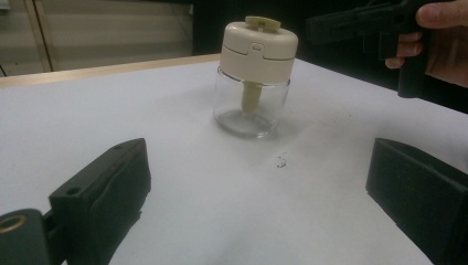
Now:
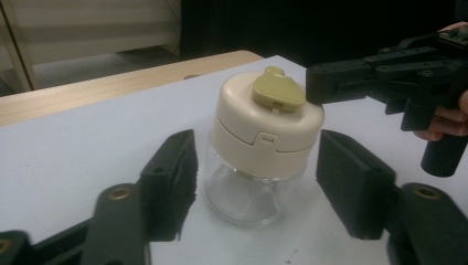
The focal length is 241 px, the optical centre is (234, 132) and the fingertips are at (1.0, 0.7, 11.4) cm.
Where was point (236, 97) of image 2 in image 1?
[236, 28]
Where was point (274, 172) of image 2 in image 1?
[263, 77]
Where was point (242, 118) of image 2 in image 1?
[239, 37]
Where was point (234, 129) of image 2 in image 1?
[234, 46]
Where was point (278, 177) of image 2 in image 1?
[267, 82]
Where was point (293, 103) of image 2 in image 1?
[272, 22]
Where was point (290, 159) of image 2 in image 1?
[274, 67]
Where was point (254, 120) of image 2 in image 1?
[247, 37]
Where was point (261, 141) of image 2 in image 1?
[252, 50]
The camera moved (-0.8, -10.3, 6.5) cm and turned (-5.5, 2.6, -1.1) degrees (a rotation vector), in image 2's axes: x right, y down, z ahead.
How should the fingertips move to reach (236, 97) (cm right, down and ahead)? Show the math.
In image 1: (236, 28)
Lens distortion: small
Corrected for the turn = (236, 28) rotated by (5.5, -2.6, 1.1) degrees = (227, -1)
Disparity in y = -1 - 97 = -98 px
Pixels from centre = -1 - 132 = -133 px
Depth = (focal length · move down - pixels from centre · move ahead) / disparity = (241 · (-10.3) - (-133) · 6.5) / (-98) = (-2482.3 - (-864.5)) / (-98) = -1617.8 / (-98) = 16.5 cm
Right of the camera = (x - centre x) · depth / focal length = (236 - 234) · 16.5 / 241 = 0.1 cm
Down from the camera = (y - centre y) · depth / focal length = (97 - 132) · 16.5 / 241 = -2.4 cm
From the fingertips = (right, down, depth) - fingertips = (0.1, -2.4, 16.5) - (1.0, 0.7, 11.4) = (-0.9, -3.1, 5.1) cm
Would the fingertips close on that exact spot? no
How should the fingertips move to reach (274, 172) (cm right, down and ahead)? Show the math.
In image 1: (263, 77)
Lens distortion: small
Corrected for the turn = (263, 77) rotated by (5.5, -2.6, 1.1) degrees = (254, 53)
Disparity in y = 53 - 172 = -119 px
Pixels from centre = 53 - 132 = -79 px
Depth = (focal length · move down - pixels from centre · move ahead) / disparity = (241 · (-10.3) - (-79) · 6.5) / (-119) = (-2482.3 - (-513.5)) / (-119) = -1968.8 / (-119) = 16.5 cm
Right of the camera = (x - centre x) · depth / focal length = (274 - 234) · 16.5 / 241 = 2.7 cm
Down from the camera = (y - centre y) · depth / focal length = (172 - 132) · 16.5 / 241 = 2.7 cm
From the fingertips = (right, down, depth) - fingertips = (2.7, 2.7, 16.5) - (1.0, 0.7, 11.4) = (1.7, 2.0, 5.1) cm
Would the fingertips close on that exact spot? no
